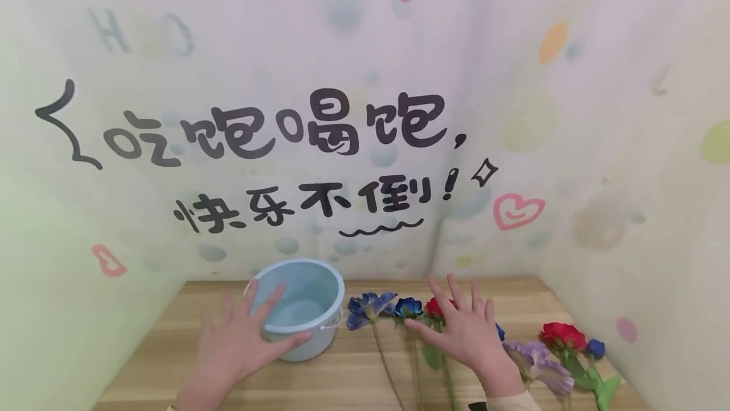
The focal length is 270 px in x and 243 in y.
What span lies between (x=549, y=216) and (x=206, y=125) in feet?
2.551

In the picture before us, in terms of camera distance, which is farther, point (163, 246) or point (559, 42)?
point (163, 246)

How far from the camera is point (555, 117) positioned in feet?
1.818

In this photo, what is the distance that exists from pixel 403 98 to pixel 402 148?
0.101 metres

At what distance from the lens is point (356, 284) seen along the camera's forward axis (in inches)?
30.54

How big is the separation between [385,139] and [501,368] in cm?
42.9

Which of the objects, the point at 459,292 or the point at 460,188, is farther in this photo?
the point at 460,188

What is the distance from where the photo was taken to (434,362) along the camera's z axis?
1.856ft

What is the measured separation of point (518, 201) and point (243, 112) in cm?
63.3

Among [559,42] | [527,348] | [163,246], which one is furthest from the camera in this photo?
[163,246]

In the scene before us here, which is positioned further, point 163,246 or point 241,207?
point 163,246

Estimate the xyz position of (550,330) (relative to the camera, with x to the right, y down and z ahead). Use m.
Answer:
(0.406, 0.303, 0.599)

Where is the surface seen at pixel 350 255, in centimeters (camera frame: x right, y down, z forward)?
(-4.1, 14.5, 71.7)

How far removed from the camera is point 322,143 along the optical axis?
0.522 metres

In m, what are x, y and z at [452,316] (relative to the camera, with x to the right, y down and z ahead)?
(0.140, 0.198, 0.441)

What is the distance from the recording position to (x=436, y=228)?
67.4cm

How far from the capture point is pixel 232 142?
0.499 m

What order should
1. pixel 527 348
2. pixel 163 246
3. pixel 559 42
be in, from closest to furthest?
pixel 559 42 → pixel 527 348 → pixel 163 246

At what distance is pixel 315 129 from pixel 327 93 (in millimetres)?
74

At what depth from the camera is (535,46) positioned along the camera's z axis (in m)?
0.459

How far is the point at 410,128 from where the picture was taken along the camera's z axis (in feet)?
1.653

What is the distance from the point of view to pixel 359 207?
0.612 m

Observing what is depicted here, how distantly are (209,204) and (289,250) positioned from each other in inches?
8.73
